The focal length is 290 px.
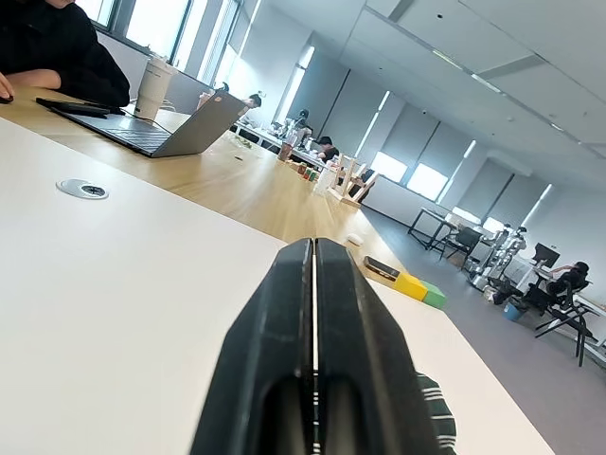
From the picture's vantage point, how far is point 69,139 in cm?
57.0

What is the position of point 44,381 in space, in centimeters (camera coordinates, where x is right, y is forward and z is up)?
(-17.4, 18.9, -9.5)

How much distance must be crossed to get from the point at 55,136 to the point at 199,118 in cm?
31.5

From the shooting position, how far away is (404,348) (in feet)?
0.206

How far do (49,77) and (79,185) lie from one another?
0.784 metres

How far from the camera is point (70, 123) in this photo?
65.9cm

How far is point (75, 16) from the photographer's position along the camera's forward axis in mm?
928

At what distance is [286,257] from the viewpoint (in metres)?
0.081

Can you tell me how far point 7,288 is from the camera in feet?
0.756

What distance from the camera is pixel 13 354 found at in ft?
0.630

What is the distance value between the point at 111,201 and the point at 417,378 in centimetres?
48.9

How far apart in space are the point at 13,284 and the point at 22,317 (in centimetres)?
3.8

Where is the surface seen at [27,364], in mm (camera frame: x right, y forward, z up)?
(-189, 192, -86)

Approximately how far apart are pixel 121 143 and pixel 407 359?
840 millimetres

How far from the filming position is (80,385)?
19.7cm

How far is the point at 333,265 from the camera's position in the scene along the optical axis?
0.075m

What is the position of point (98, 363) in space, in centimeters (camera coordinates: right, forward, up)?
(-15.5, 21.4, -9.4)
